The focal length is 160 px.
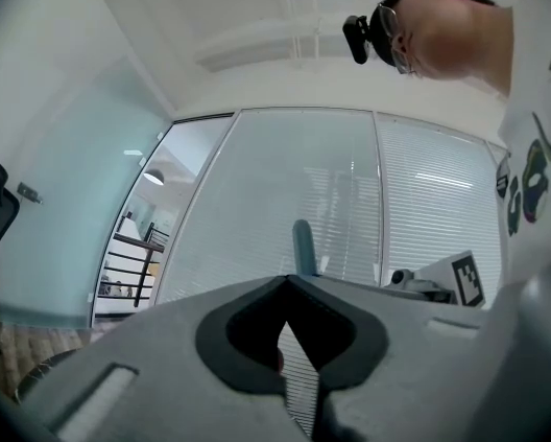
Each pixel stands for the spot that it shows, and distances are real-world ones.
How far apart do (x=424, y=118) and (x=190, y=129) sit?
2264mm

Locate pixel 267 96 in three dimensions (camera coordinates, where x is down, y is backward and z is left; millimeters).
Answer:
(-1110, -1162, 89)

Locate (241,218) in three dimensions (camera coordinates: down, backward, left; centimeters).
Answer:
(-1.0, -84.2, 18.2)

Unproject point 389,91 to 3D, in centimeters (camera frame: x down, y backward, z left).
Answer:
(-114.6, -92.0, -102.2)

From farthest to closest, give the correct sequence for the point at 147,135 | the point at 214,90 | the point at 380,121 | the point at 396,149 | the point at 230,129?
the point at 214,90 > the point at 147,135 > the point at 230,129 > the point at 380,121 > the point at 396,149

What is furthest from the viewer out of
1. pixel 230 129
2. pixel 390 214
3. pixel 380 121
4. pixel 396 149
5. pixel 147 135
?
pixel 147 135

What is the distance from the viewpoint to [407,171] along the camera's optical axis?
28.12 inches

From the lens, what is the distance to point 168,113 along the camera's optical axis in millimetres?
1360

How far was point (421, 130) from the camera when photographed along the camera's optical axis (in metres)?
0.769

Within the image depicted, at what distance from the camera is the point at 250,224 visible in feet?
2.701

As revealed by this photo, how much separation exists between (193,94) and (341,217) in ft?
7.508

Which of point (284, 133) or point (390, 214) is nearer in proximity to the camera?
point (390, 214)

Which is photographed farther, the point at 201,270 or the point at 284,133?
the point at 284,133

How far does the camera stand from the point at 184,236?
34.84 inches

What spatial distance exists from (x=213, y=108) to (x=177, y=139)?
2.311 ft

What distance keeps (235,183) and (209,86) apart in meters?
1.747

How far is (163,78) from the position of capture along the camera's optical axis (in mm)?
1141

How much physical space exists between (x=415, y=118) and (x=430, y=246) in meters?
1.009

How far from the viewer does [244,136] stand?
1.056 meters

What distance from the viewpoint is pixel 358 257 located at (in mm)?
658

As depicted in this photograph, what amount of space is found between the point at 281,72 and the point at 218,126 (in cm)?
94.6

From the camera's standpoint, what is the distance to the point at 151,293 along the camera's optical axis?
795mm
